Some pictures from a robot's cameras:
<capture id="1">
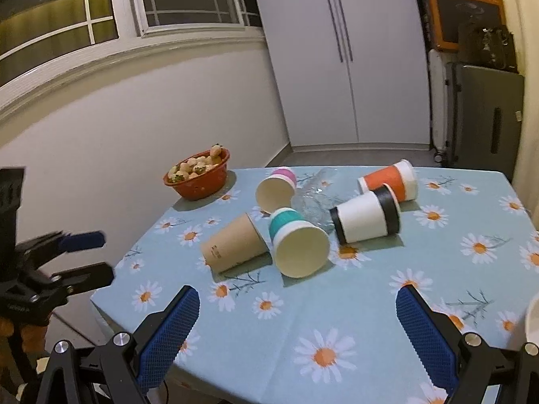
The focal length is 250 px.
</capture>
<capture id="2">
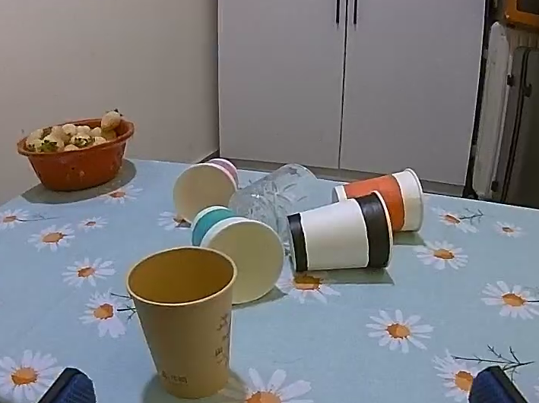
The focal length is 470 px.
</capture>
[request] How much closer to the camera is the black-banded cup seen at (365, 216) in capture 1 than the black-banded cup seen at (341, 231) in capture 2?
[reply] 10.8 cm
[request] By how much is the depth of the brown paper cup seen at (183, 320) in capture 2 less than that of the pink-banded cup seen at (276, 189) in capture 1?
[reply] 16.0 cm
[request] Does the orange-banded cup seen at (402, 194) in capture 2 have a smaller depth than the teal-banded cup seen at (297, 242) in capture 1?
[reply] No
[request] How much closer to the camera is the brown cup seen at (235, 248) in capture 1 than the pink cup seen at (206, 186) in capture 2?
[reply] 18.5 cm
